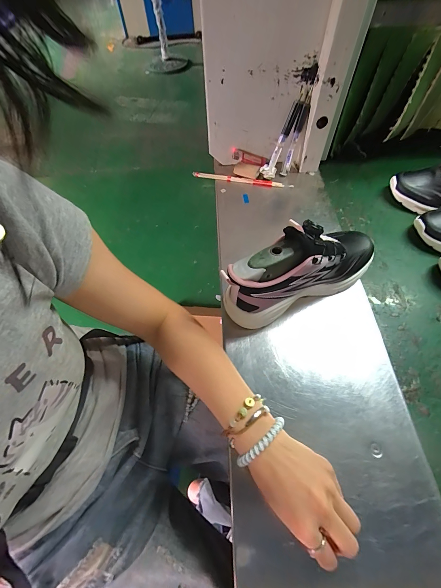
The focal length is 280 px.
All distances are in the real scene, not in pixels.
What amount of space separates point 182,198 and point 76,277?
1618 millimetres

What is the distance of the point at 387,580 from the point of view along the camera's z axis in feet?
0.906

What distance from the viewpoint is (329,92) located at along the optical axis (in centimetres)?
47.7

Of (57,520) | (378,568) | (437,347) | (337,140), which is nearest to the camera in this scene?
(378,568)

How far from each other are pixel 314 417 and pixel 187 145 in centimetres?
203.2

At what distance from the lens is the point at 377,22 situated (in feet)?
1.351

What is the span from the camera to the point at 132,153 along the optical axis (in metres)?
1.990

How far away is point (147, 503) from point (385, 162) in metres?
0.816

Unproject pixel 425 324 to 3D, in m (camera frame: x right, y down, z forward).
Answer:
(0.336, 0.050, 0.453)

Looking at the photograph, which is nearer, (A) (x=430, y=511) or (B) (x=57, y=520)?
(A) (x=430, y=511)

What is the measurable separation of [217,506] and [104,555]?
29.3 cm

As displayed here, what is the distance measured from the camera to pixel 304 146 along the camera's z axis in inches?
22.57

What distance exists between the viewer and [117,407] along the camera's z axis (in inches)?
15.85

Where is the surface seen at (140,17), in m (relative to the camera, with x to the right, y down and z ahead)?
(-0.596, -2.072, 2.062)

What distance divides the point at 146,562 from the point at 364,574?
0.822ft

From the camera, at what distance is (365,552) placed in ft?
0.943

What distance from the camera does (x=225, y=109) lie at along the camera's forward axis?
0.559 m

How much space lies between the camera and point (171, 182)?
186.4 centimetres

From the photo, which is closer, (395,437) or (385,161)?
(395,437)

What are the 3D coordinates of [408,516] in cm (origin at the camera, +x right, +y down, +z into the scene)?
(20.5, 24.2, 29.9)

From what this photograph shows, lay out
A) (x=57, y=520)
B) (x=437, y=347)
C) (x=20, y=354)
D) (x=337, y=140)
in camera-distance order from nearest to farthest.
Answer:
(x=20, y=354) → (x=57, y=520) → (x=437, y=347) → (x=337, y=140)

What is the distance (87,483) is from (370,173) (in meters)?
0.791

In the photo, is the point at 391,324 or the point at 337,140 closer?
the point at 391,324
